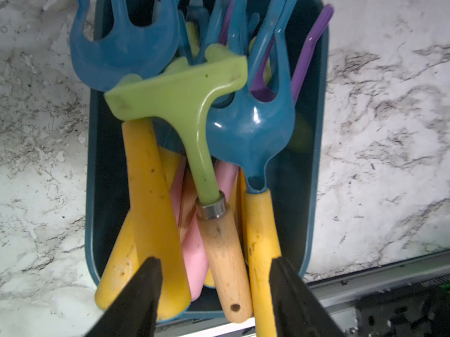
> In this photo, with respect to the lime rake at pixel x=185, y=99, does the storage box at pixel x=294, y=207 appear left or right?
right
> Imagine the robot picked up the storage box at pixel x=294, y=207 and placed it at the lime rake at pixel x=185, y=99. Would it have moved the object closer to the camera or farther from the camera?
closer
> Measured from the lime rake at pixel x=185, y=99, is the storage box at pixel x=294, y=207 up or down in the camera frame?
down
